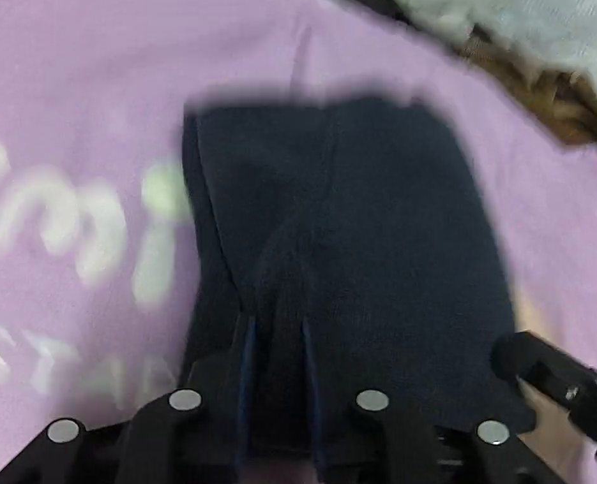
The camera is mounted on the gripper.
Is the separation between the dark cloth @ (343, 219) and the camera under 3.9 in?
no
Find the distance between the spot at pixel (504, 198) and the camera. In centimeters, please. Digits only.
31.1
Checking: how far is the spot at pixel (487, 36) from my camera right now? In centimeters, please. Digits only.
47.5
